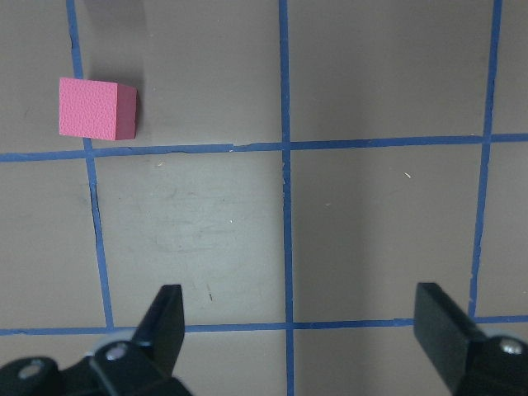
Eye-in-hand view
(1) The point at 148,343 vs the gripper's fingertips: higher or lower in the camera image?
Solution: lower
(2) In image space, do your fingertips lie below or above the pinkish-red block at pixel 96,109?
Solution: below
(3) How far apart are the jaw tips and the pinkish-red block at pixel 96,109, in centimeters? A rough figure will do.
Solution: 33 centimeters
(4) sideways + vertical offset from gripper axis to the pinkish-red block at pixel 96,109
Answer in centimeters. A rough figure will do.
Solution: 20 centimeters to the left and 8 centimeters up
